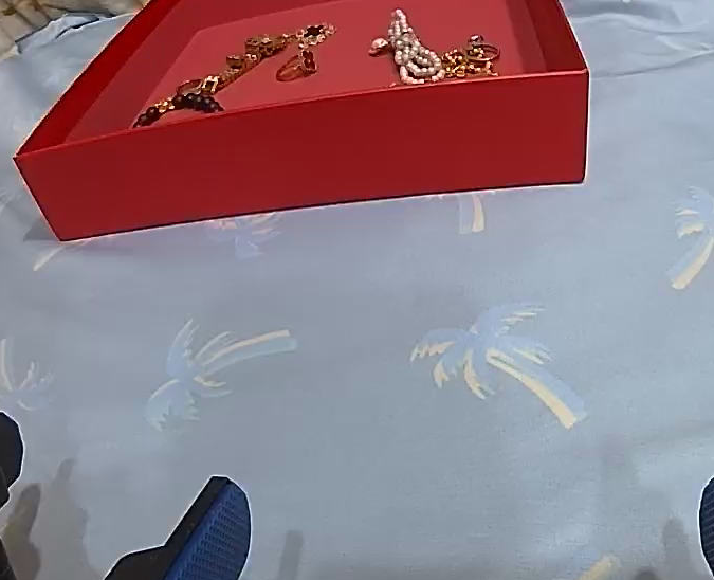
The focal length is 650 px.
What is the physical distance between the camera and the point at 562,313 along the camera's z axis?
7.60 inches

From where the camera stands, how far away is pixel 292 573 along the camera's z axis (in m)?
0.146

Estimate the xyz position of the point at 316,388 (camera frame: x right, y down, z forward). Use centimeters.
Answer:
(-1.2, 2.9, 19.0)

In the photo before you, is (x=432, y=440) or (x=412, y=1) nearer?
(x=432, y=440)

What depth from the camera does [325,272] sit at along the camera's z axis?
230mm

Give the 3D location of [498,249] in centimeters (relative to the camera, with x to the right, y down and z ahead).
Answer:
(4.9, -1.4, 22.2)

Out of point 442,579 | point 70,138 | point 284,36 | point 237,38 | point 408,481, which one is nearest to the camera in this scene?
point 442,579

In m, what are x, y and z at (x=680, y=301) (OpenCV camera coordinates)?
(0.100, 0.003, 0.185)

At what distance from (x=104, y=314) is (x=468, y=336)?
13.8cm

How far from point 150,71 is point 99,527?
299mm

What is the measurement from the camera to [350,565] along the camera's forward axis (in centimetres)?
14.4

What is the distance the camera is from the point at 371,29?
38.2 centimetres

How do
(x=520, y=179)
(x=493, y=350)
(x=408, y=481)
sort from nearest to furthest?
(x=408, y=481) → (x=493, y=350) → (x=520, y=179)

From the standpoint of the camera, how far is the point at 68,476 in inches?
7.13

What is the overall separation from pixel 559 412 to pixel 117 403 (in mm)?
136

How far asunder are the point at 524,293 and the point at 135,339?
0.441ft

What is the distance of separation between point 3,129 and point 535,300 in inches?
15.88

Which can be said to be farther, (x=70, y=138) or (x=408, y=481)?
(x=70, y=138)

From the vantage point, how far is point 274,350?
20.5cm

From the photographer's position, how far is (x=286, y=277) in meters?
0.232

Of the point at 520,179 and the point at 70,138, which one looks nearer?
the point at 520,179

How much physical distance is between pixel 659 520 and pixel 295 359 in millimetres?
115

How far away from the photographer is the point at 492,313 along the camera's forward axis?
199 mm
